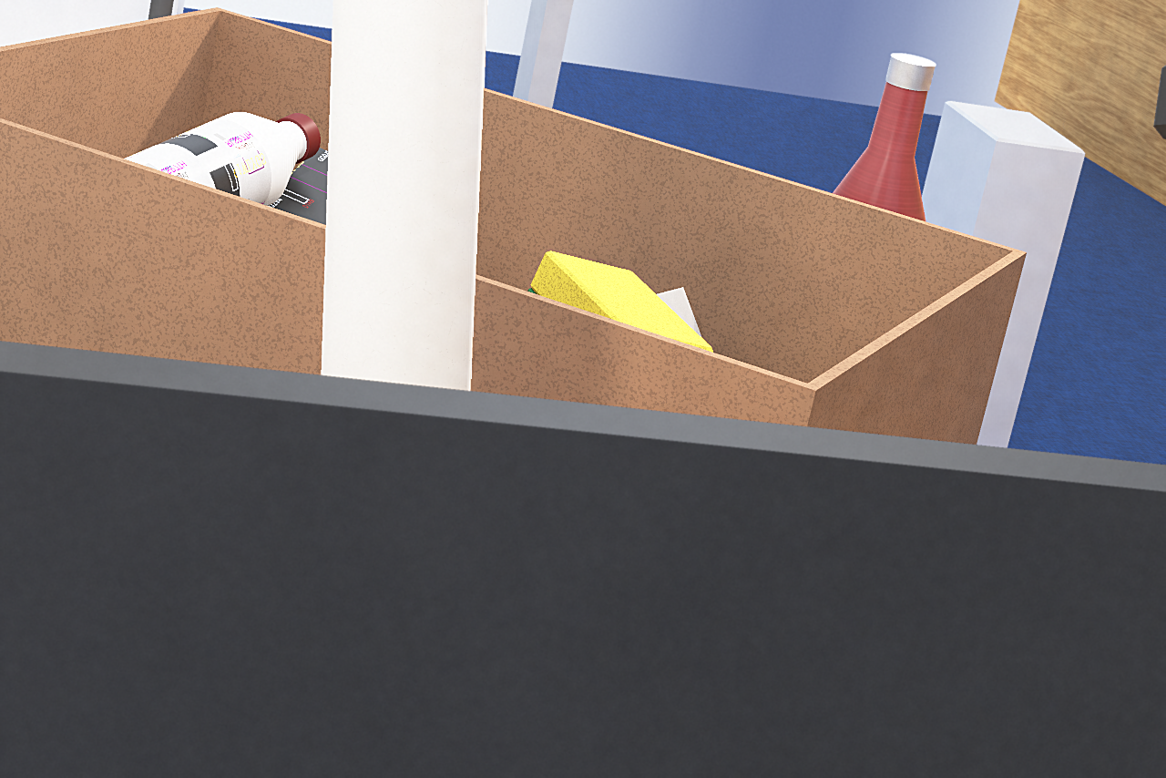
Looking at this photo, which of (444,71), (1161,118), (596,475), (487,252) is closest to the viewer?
(596,475)

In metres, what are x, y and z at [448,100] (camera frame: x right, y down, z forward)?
(-0.056, -0.120, 1.157)

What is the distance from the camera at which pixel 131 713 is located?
0.658 metres

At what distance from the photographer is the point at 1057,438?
447.2 centimetres

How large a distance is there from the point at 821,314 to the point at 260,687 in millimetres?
1176

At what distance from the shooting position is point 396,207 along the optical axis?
116.0 centimetres

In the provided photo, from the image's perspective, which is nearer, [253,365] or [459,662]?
[459,662]

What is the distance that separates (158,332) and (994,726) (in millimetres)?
909

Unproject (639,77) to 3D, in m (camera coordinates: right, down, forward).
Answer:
(0.131, -0.716, 6.415)

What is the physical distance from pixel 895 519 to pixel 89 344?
954 mm

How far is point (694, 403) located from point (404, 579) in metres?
0.771

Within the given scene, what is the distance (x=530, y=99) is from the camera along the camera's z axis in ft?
15.365

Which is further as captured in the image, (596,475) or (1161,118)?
(1161,118)

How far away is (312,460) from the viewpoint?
645mm

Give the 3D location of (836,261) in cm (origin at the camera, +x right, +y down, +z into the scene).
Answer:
(16.4, -8.3, 179.8)

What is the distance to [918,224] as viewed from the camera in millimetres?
1770

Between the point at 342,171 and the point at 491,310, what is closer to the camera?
the point at 342,171

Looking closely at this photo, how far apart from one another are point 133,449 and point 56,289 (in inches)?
37.85

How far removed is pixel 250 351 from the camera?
1529mm

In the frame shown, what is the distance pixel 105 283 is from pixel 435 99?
0.458 meters

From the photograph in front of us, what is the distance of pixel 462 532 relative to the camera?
2.169 feet

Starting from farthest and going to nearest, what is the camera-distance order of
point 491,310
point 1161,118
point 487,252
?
point 487,252, point 491,310, point 1161,118

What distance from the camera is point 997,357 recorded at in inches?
69.72
